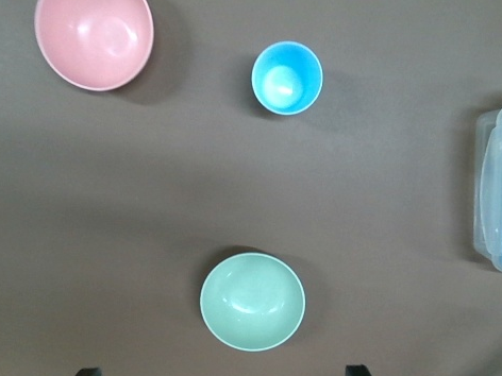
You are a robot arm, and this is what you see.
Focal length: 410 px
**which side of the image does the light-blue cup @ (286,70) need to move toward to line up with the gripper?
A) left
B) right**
A

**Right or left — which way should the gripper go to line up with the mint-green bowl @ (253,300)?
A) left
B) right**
B

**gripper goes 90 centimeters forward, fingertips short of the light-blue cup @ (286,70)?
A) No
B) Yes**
A

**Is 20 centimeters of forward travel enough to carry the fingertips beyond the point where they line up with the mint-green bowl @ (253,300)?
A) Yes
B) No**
B

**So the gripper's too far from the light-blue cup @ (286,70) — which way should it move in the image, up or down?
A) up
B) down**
A

